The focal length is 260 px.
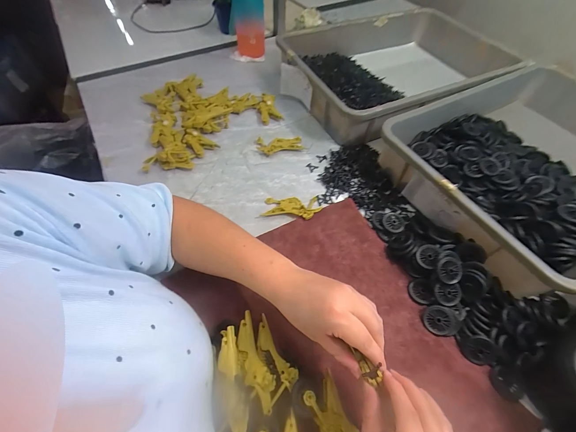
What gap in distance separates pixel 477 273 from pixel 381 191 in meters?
0.206

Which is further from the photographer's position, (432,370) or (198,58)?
(198,58)

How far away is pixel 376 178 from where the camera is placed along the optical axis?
0.516m

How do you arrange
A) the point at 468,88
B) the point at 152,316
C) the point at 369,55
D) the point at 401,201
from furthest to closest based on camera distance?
1. the point at 369,55
2. the point at 468,88
3. the point at 401,201
4. the point at 152,316

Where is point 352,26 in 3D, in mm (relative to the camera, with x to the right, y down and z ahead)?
(183, -536, 743)

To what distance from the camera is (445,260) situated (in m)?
0.374

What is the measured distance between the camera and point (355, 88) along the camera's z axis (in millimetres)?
673

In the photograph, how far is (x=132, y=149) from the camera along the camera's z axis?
1.894 ft

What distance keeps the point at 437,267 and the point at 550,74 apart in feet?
1.954

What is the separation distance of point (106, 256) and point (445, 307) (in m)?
0.419

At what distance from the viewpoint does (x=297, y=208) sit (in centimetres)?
47.3

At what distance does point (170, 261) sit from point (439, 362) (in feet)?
1.245

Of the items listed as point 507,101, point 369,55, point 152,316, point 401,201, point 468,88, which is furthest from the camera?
point 369,55

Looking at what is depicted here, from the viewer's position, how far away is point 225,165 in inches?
21.48

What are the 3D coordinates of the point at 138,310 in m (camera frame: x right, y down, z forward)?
(-0.136, 0.086, 0.239)

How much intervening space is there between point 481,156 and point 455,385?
40.6 centimetres

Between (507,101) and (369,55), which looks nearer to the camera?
(507,101)

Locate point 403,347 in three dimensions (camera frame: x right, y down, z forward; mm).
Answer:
(154, 177, 353)

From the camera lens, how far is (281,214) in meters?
0.469

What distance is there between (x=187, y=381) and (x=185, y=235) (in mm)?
156

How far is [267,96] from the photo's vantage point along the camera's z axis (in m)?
0.640

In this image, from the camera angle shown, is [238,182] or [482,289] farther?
[238,182]

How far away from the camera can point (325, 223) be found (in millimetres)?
458
